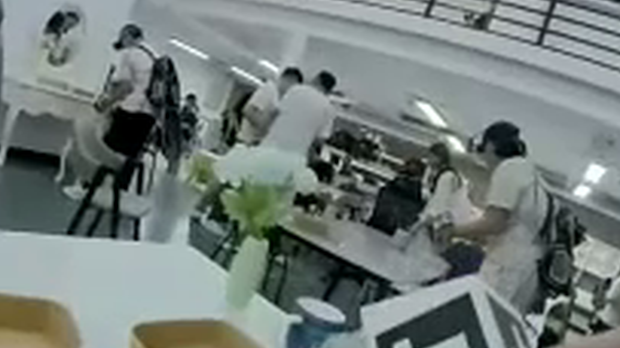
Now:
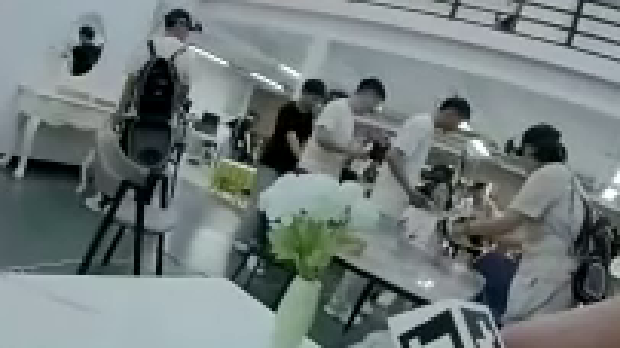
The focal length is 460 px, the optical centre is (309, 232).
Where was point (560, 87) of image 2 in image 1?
[533, 85]
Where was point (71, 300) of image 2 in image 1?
[49, 253]
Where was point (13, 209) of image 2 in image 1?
out of view
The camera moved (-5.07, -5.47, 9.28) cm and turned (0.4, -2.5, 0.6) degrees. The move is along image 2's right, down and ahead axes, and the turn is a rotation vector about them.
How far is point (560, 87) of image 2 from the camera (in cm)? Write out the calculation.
Match in image 1: (533, 85)
Lens distortion: too large to triangulate
Estimated depth ≈ 376.8 cm
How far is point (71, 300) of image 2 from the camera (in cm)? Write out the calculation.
Match in image 1: (49, 253)
Lens distortion: too large to triangulate
Estimated depth ≈ 61.9 cm
